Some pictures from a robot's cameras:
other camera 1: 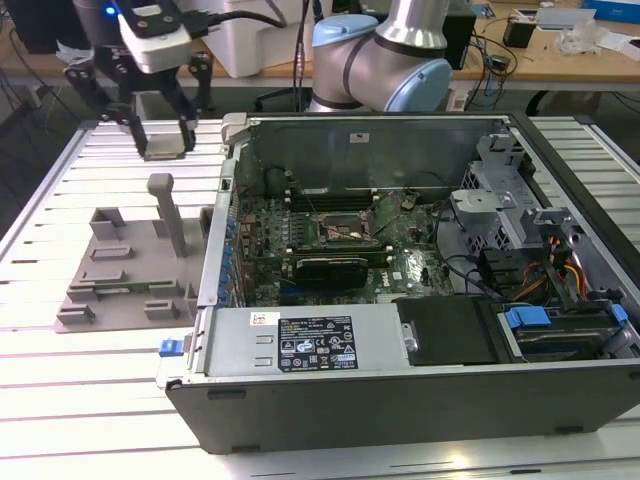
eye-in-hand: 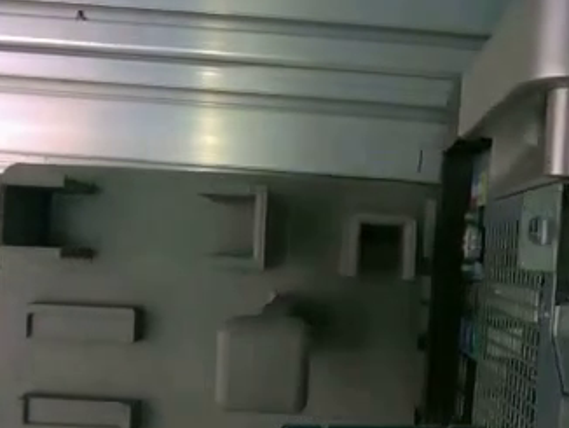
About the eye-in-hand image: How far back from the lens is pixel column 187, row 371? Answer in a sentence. Pixel column 187, row 371 is at a depth of 350 millimeters.
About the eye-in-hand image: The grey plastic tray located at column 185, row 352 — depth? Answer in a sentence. Relative to the camera, the grey plastic tray located at column 185, row 352 sits at a depth of 351 millimeters.
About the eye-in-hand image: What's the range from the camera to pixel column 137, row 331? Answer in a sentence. The estimated depth of pixel column 137, row 331 from the camera is 347 millimeters.
